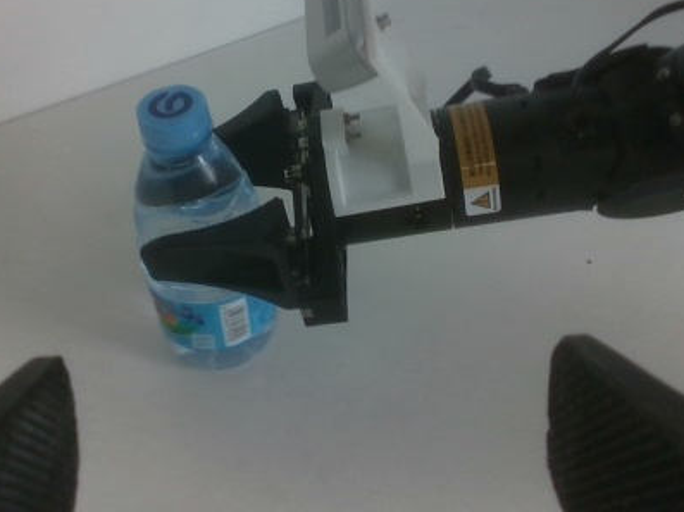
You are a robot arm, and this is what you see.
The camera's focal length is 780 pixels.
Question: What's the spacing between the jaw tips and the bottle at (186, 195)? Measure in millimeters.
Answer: 233

